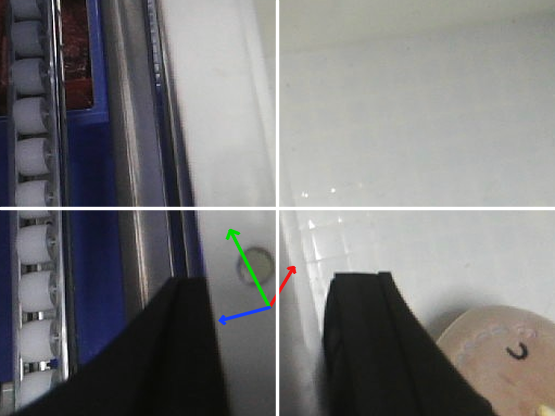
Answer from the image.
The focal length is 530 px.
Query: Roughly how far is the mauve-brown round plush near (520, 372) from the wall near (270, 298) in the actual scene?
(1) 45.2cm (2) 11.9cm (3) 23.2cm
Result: 3
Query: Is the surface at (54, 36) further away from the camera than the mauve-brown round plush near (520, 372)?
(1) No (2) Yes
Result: 2
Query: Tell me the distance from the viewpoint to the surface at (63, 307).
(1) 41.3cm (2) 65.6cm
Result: 1
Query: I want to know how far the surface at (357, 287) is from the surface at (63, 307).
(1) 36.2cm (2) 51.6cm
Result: 1
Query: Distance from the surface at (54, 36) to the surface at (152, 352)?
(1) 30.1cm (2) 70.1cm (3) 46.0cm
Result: 3
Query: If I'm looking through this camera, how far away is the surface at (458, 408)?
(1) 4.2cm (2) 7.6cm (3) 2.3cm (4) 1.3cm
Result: 2
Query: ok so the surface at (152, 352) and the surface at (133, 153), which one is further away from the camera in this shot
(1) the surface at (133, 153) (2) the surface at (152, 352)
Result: 1
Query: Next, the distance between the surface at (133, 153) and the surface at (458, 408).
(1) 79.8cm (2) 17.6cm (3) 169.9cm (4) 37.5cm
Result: 4
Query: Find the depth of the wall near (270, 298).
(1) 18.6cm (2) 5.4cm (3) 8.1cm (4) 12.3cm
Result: 3
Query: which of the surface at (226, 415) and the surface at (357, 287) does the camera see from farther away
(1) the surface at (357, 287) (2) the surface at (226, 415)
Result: 1
